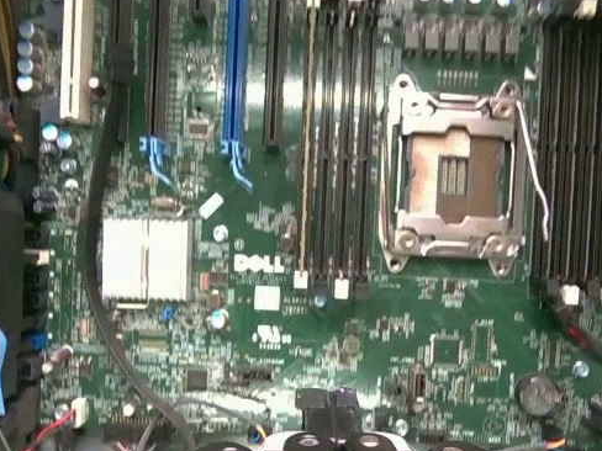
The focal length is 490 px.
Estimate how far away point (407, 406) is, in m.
0.259
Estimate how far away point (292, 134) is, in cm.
25.5
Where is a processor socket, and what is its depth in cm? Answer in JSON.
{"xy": [453, 166], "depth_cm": 25.3}
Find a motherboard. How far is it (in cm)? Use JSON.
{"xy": [363, 173], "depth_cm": 25.3}
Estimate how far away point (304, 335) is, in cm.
25.8
